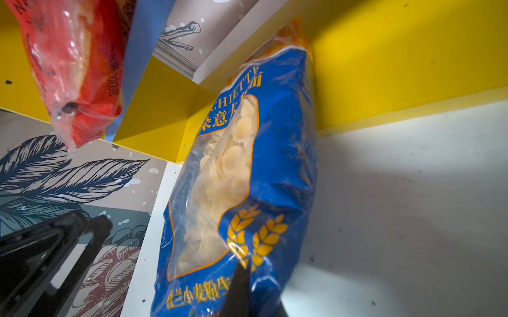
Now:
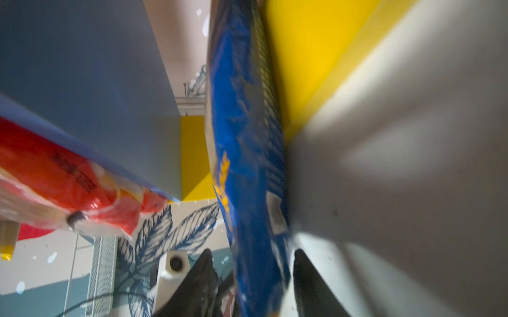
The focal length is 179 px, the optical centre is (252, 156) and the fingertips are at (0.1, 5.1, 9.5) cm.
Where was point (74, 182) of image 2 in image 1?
[106, 80]
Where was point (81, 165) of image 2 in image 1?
[119, 68]
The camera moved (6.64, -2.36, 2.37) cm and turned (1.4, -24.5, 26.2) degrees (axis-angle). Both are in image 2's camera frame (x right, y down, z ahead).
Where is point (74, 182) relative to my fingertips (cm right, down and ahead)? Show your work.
Same point in image 1: (106, 80)
Lens distortion: small
With the camera's turn undone = (106, 80) rotated by (-1.4, 24.5, -26.2) degrees = (191, 142)
Shift in x = 191 - 74 = 117 px
Pixels from centre = 191 - 252 = -61 px
Depth = (focal length * move right - pixels from centre * move ahead) / shift = (179 * 6.64 - (-61) * 2.37) / 117 = (1188.56 - (-144.57)) / 117 = 1333.13 / 117 = 11.4 cm
Right of the camera = (x - centre x) * depth / focal length = (74 - 252) * 11.4 / 179 = -11.3 cm
Down from the camera = (y - centre y) * depth / focal length = (182 - 156) * 11.4 / 179 = 1.7 cm
Offset = (right, down, depth) - fingertips = (-11.3, 1.7, 11.4) - (0.1, 5.1, 9.5) = (-11.4, -3.4, 1.9) cm
Would closing now pinch that exact spot? no
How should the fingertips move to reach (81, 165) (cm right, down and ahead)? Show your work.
Same point in image 1: (119, 68)
Lens distortion: small
With the camera's turn undone = (119, 68) rotated by (-1.4, 24.5, -26.2) degrees = (195, 129)
Shift in x = 195 - 81 = 114 px
Pixels from centre = 195 - 252 = -57 px
Depth = (focal length * move right - pixels from centre * move ahead) / shift = (179 * 6.64 - (-57) * 2.37) / 114 = (1188.56 - (-135.09)) / 114 = 1323.65 / 114 = 11.6 cm
Right of the camera = (x - centre x) * depth / focal length = (81 - 252) * 11.6 / 179 = -11.1 cm
Down from the camera = (y - centre y) * depth / focal length = (165 - 156) * 11.6 / 179 = 0.6 cm
Offset = (right, down, depth) - fingertips = (-11.1, 0.6, 11.6) - (0.1, 5.1, 9.5) = (-11.2, -4.5, 2.1) cm
Would closing now pinch that exact spot? no
